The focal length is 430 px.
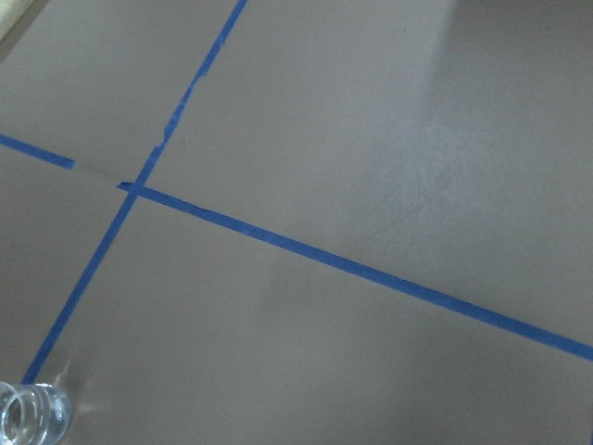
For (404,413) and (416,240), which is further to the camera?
(416,240)

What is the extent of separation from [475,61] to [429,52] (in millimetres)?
44

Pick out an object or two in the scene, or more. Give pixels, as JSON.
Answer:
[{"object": "glass", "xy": [32, 415]}]

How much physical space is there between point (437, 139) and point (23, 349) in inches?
15.45

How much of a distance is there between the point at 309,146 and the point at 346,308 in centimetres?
15.0

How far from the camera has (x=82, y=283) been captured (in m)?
0.36

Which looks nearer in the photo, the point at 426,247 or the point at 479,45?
the point at 426,247

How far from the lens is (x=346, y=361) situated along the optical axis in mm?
323

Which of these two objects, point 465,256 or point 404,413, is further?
point 465,256

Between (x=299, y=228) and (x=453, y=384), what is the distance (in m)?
0.17

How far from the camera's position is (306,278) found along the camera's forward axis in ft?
1.14

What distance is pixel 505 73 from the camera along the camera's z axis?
1.304 feet

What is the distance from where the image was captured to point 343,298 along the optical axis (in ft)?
1.11

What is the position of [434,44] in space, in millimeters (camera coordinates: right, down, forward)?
(133, -172, 417)

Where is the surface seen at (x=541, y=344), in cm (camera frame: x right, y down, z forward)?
(18.0, 9.1, 31.5)

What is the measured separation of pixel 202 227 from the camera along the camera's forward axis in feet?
1.22

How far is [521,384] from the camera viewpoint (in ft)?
1.01

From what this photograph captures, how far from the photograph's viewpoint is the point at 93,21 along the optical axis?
469mm
